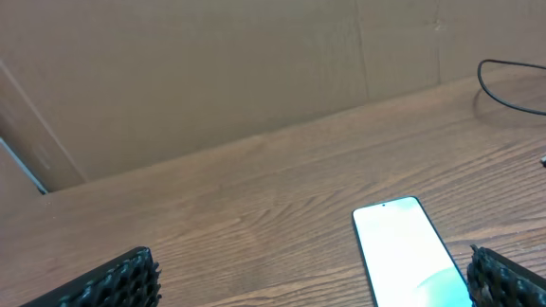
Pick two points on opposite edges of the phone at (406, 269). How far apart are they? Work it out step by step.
Real size ≈ 7.4 cm
Endpoints: (369, 279), (452, 257)
Apparent size = √((452 − 369)² + (279 − 257)²) = 86 px
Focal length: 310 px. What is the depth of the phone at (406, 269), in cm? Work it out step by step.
Distance = focal length × real size ÷ apparent size = 310 × 7.4 ÷ 86 = 26.7 cm
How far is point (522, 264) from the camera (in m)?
0.255
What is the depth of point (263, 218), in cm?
39.4
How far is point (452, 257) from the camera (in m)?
0.278
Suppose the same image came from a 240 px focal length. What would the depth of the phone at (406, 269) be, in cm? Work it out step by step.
Distance = focal length × real size ÷ apparent size = 240 × 7.4 ÷ 86 = 20.7 cm
